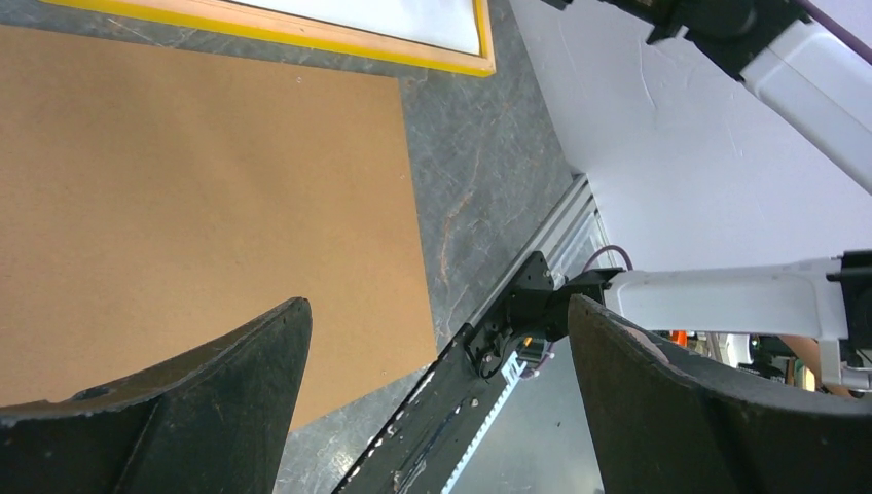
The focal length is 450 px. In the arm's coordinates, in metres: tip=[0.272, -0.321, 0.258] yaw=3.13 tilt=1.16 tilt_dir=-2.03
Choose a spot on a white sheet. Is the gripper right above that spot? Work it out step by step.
White sheet: pixel (434, 23)
Spot straight below the gripper: (202, 297)
Gap right in the image ~ 0.225 m
Gap up in the image ~ 0.305 m
Image right, in the arm's axes = (cos(yaw), sin(yaw)) = (cos(3.13), sin(3.13)) = (-1.000, 0.012)
Image up, in the arm's axes = (-sin(yaw), cos(yaw)) = (-0.012, -1.000)
Move = gap right * image right + gap up * image up = 0.225 * (-1.000, 0.012) + 0.305 * (-0.012, -1.000) = (-0.229, -0.302) m
Goal = tip + move = (0.272, -0.321) + (-0.229, -0.302) = (0.043, -0.623) m
Length of the move = sqrt((-0.229)**2 + (-0.302)**2) = 0.379 m
Lined up (within 0.02 m)? 0.379 >= 0.02, so no
